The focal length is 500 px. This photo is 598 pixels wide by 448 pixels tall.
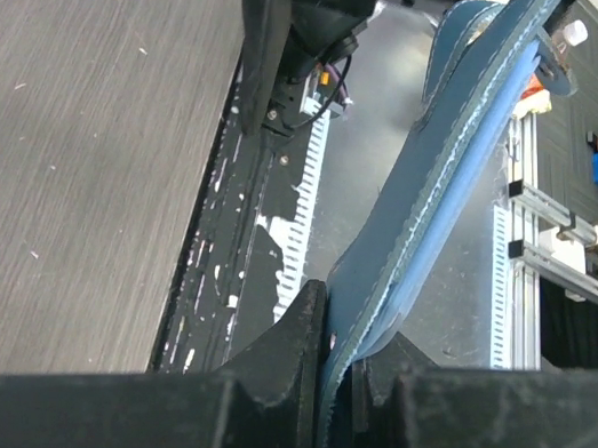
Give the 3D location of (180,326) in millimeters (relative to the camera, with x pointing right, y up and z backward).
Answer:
(-110, -96, -472)

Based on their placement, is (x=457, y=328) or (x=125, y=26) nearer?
(x=125, y=26)

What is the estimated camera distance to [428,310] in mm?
651

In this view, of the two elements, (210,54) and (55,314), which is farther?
(210,54)

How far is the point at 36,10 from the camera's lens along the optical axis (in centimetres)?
47.7

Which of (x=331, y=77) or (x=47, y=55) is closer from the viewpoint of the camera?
(x=47, y=55)

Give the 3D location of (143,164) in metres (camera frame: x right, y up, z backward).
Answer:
(-0.149, 0.058, -0.495)

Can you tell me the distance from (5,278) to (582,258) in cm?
92.6

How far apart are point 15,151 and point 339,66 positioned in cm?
41.1

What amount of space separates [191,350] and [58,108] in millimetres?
252

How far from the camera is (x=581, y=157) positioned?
289.0cm

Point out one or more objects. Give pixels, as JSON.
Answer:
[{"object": "teal holder", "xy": [435, 170]}]

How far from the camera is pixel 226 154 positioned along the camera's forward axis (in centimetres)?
54.7

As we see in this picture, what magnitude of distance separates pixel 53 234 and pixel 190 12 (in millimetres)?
295

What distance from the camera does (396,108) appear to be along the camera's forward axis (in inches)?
28.44

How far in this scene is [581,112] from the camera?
3.045 metres

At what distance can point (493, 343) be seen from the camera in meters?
0.709

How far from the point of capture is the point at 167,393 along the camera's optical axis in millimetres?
34
